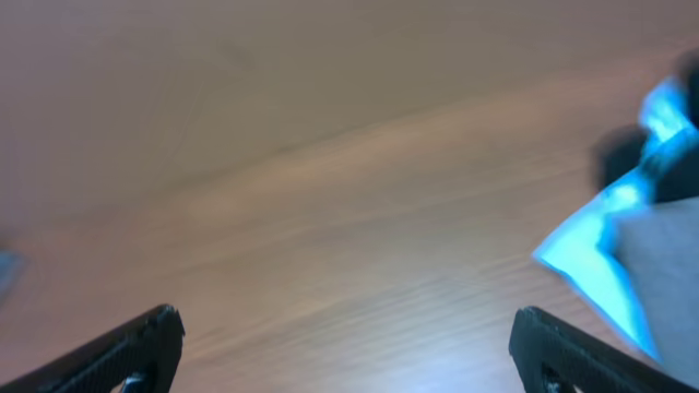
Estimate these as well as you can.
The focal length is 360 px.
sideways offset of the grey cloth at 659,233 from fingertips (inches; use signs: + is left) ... -10.9
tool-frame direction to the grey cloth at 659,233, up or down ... down
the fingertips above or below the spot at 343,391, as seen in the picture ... above
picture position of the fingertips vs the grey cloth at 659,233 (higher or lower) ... lower
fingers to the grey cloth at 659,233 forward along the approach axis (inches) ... 7.9
